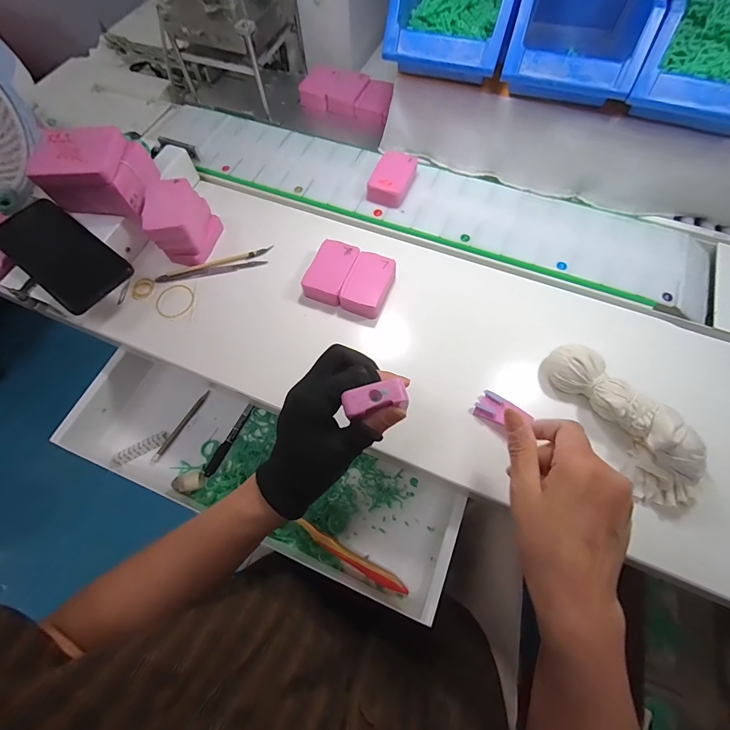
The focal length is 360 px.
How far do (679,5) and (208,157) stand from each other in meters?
0.54

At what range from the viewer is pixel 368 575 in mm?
400

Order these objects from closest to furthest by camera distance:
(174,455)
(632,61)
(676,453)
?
(676,453) → (632,61) → (174,455)

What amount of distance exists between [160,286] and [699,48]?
60.6cm

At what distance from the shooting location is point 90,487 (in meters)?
1.37

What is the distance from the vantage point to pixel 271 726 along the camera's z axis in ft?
0.61

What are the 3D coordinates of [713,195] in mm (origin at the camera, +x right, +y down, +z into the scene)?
(403, -196, 418)

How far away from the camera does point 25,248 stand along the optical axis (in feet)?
1.33

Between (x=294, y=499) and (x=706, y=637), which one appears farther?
(x=706, y=637)

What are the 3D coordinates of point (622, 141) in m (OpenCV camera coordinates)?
(0.285, -0.247, 0.401)

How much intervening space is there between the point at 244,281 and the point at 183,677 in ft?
1.21

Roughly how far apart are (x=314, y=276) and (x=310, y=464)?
8.94 inches

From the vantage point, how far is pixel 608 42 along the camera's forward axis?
430mm

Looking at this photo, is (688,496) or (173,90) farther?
(173,90)

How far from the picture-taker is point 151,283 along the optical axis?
44.2 cm

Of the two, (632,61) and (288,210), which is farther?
(288,210)

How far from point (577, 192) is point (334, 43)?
17.37 inches

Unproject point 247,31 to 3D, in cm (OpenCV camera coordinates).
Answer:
(-14.9, -42.3, 46.0)

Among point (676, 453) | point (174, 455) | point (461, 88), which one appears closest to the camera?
point (676, 453)

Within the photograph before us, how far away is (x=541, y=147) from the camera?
1.424 ft

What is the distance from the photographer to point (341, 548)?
1.353ft

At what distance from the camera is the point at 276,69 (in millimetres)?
614

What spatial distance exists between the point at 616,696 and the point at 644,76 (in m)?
0.49
